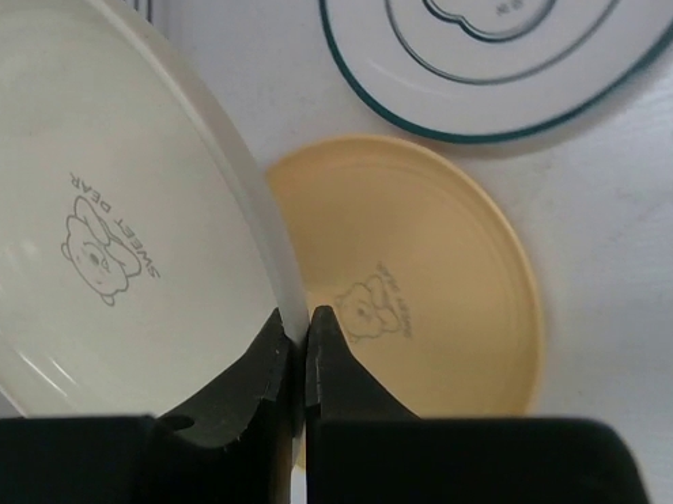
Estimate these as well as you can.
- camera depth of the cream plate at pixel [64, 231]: 19 centimeters
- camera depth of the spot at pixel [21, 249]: 21 centimeters
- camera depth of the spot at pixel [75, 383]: 21 centimeters
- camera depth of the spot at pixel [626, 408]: 24 centimeters
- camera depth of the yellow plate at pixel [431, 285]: 29 centimeters
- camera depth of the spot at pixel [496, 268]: 27 centimeters
